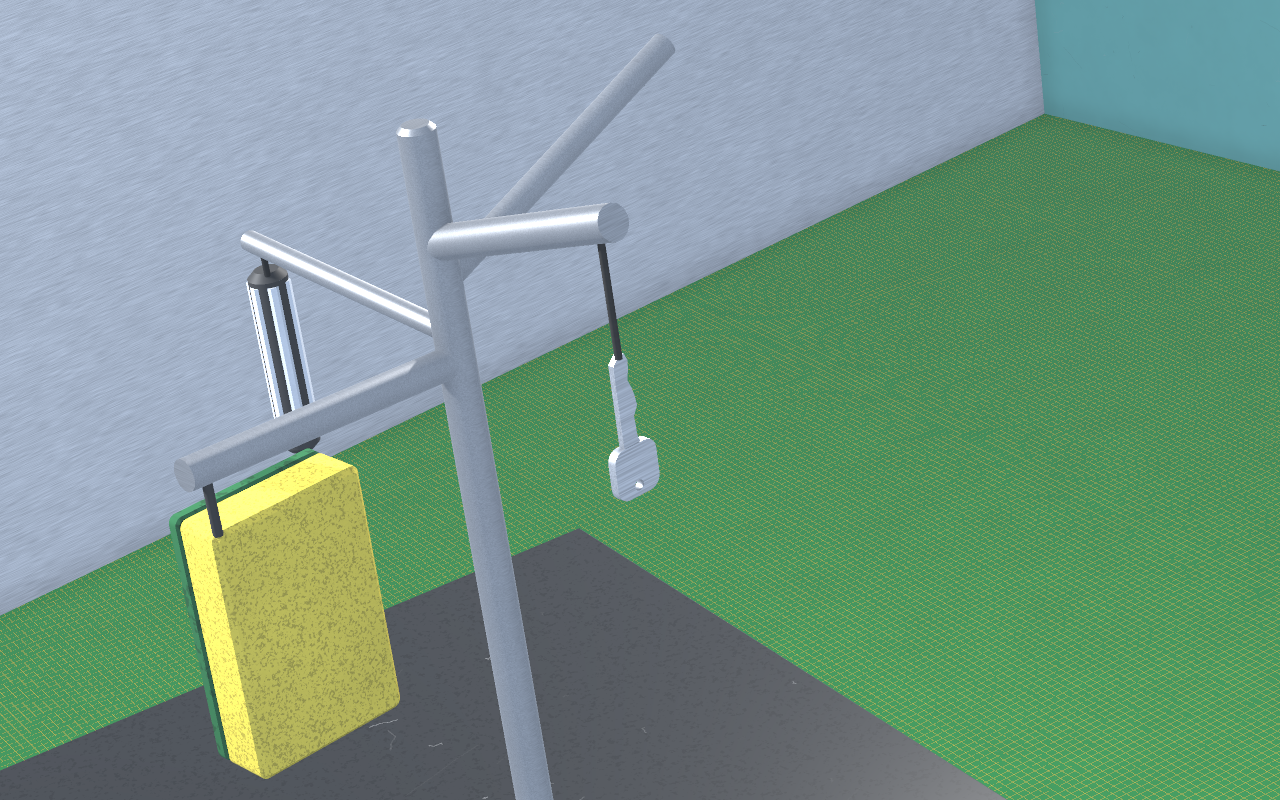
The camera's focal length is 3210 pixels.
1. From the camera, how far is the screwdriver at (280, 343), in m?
1.244
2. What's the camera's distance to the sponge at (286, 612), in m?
1.131
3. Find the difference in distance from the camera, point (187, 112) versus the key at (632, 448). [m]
2.553
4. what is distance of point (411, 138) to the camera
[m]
1.116
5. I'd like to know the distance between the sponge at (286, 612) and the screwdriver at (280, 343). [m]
0.150
